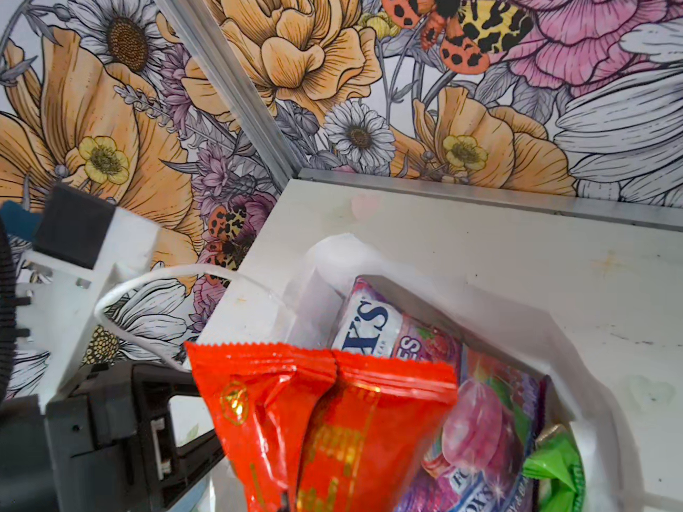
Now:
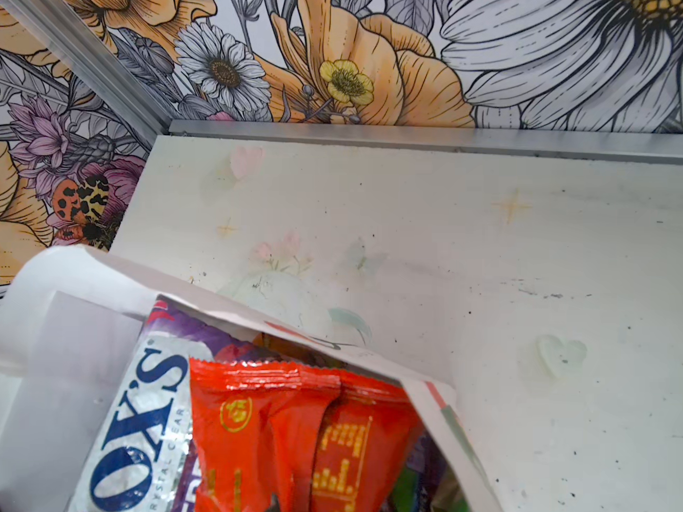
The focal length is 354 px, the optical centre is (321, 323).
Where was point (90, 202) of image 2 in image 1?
[231, 224]
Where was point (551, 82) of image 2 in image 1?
[651, 166]
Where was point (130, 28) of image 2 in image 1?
[294, 100]
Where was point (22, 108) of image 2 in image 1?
[205, 151]
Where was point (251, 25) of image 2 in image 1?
[394, 106]
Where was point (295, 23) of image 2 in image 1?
[432, 107]
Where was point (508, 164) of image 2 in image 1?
[606, 229]
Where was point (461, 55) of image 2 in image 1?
[572, 140]
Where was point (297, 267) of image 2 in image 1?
hidden
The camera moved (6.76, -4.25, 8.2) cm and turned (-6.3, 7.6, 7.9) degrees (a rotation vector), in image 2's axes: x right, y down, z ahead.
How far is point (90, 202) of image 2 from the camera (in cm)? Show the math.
Same point in image 1: (231, 224)
Lens distortion: small
Without the rotation = (231, 224) rotated by (6.3, -7.6, -7.9) degrees = (158, 193)
Disparity in x = 158 − 90 = 68 px
Pixels from centre = 158 − 321 = -163 px
Depth = (focal length × move right − pixels from centre × move ahead) / disparity = (354 × 6.76 − (-163) × 8.2) / 68 = (2393.04 − (-1336.6)) / 68 = 3729.64 / 68 = 54.8 cm
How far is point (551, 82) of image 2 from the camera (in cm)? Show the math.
Same point in image 1: (651, 166)
Lens distortion: small, but non-square pixels can throw off triangulation
Depth ≈ 31.3 cm
